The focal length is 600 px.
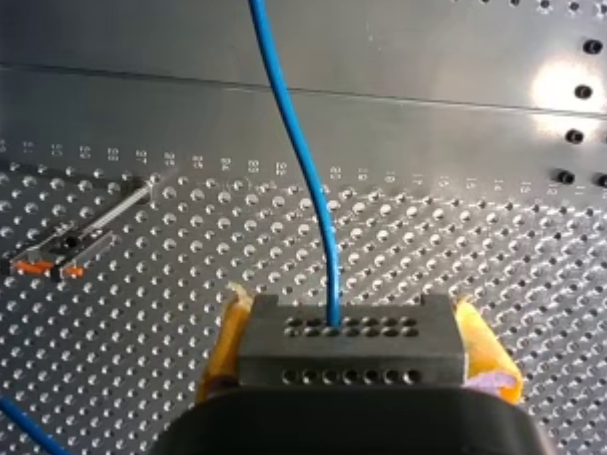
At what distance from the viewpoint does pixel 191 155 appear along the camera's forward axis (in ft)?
1.448

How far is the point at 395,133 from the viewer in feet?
1.405

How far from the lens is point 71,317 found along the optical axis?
1.586 ft

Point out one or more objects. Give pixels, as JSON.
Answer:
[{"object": "grey connector", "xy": [351, 361]}]

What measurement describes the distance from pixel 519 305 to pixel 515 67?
18.1cm

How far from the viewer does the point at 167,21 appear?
415mm

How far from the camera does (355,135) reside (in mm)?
430

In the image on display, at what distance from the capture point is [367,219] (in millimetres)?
448

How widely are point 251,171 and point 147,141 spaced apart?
7.6cm

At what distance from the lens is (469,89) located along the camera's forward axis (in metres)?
0.416

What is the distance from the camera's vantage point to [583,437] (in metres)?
0.494

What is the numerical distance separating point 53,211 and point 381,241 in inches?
9.59

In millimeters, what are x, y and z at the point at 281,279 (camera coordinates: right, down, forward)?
(-17, 40, 466)

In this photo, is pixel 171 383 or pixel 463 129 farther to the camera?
pixel 171 383

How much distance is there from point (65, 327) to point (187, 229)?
12.9 centimetres

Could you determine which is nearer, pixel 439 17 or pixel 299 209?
pixel 439 17

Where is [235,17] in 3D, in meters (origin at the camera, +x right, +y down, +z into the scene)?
(-0.045, -0.141, 0.412)
